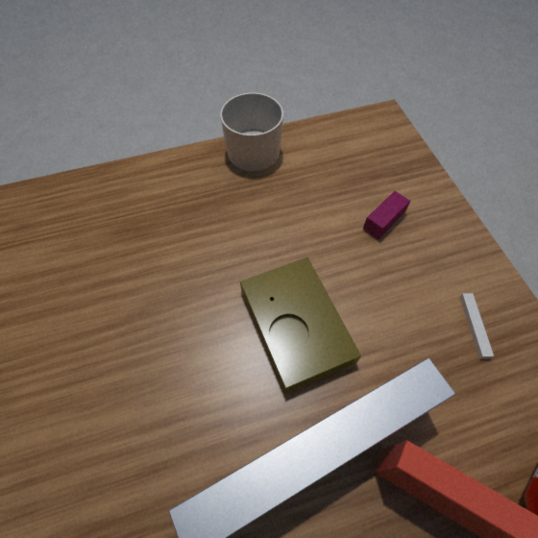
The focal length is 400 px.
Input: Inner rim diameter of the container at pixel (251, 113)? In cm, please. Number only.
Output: 7.4
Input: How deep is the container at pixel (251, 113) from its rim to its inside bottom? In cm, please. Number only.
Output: 5.5
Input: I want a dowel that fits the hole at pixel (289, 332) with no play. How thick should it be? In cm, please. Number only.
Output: 4.0
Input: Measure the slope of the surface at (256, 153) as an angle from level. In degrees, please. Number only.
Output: 87
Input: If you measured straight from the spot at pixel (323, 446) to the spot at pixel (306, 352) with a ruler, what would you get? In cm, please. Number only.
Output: 9.9
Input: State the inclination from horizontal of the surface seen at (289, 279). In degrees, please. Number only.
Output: 0
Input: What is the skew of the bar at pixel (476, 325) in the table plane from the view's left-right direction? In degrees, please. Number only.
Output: 87
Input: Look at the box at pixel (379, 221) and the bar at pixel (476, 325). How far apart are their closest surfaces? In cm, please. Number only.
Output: 11.0
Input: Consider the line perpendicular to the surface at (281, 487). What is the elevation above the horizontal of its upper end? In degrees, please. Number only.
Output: 90
